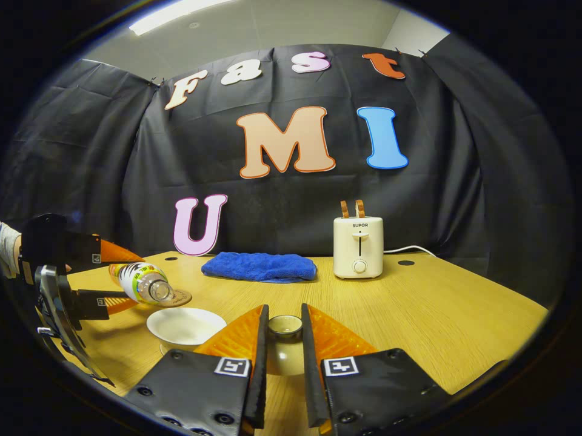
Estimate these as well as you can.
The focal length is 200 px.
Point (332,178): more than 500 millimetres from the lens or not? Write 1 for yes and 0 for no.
1
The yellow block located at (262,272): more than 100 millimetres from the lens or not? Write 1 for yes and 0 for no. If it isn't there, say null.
null
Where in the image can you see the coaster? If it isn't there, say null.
(178,297)
